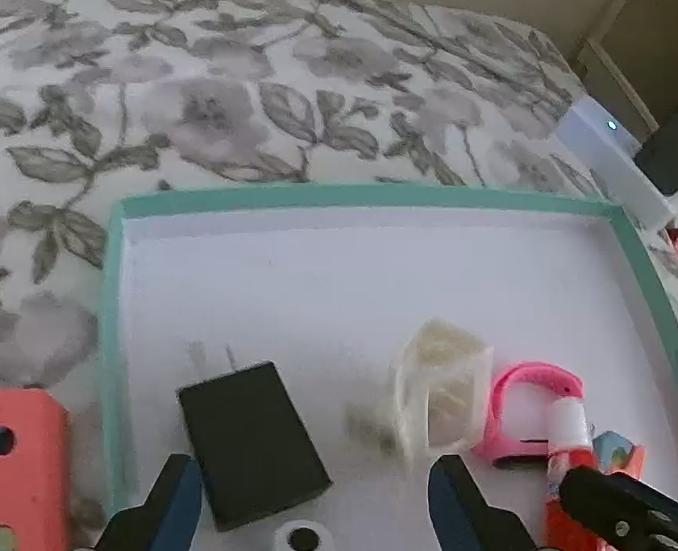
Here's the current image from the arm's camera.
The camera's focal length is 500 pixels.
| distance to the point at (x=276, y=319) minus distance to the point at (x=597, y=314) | -48 millimeters. |
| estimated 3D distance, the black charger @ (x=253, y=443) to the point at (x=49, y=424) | 76 millimeters. |
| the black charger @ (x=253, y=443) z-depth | 153 millimeters. |
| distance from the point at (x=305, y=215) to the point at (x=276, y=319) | 52 millimeters. |
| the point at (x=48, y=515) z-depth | 134 millimeters. |
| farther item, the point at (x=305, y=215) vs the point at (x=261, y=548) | The point at (x=305, y=215). |
